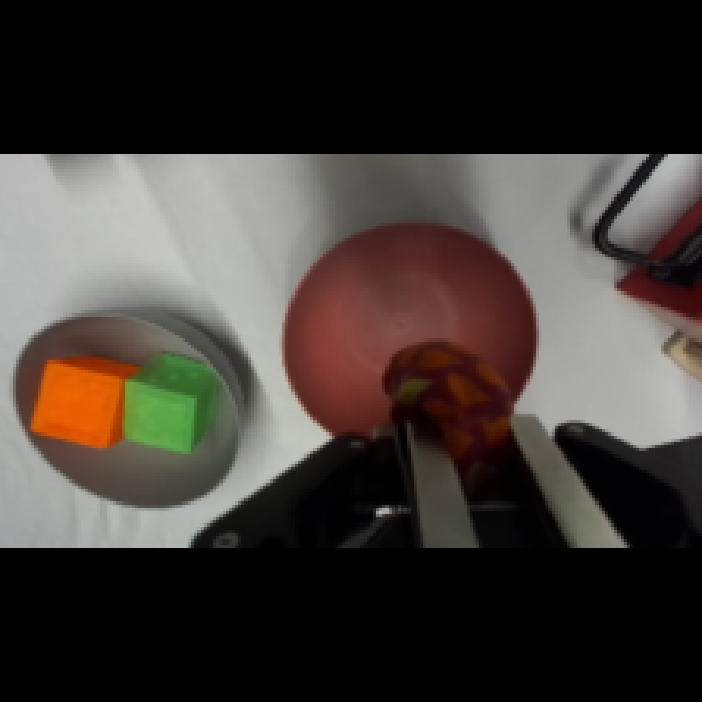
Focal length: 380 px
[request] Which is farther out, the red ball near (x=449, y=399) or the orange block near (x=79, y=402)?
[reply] The orange block.
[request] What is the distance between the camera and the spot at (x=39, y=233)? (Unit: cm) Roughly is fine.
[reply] 30 centimetres.
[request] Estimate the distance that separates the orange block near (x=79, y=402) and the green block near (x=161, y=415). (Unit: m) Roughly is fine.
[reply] 0.06 metres.
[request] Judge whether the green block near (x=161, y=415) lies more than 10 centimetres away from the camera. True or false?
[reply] True.
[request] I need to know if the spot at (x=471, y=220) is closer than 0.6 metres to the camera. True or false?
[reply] True.
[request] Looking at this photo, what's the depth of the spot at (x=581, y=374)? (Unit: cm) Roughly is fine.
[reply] 33 centimetres.
